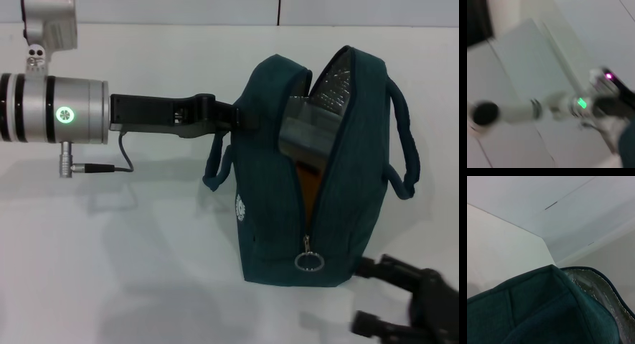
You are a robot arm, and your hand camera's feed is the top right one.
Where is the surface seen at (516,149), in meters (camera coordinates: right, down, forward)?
(-0.220, 0.427, 1.381)

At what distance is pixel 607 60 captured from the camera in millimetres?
967

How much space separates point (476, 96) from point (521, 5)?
792 millimetres

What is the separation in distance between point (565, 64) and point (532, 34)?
33.2 cm

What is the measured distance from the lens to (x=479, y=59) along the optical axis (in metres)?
1.518

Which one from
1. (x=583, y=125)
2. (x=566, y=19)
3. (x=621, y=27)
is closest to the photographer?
(x=621, y=27)

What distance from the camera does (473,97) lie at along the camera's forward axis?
1449 mm

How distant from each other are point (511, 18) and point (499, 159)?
4.478 ft

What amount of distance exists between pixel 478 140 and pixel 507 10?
1325mm

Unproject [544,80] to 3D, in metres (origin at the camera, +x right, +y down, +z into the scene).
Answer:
(-0.044, -0.020, 1.452)

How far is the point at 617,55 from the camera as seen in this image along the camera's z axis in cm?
88.3

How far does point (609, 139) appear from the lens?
1385 mm

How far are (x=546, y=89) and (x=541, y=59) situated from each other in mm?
215

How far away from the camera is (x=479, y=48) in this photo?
154.0 centimetres

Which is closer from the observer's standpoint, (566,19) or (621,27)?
(621,27)

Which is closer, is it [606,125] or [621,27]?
[621,27]

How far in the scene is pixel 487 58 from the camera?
1.518m

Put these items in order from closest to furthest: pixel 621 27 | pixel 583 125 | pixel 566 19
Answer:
1. pixel 621 27
2. pixel 566 19
3. pixel 583 125

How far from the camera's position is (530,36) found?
5.028 feet

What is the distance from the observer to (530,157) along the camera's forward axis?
1371 mm

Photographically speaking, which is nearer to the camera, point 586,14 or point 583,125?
point 586,14

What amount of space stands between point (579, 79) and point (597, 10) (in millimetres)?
543

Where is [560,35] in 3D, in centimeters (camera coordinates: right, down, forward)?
(5.9, -29.8, 130.4)
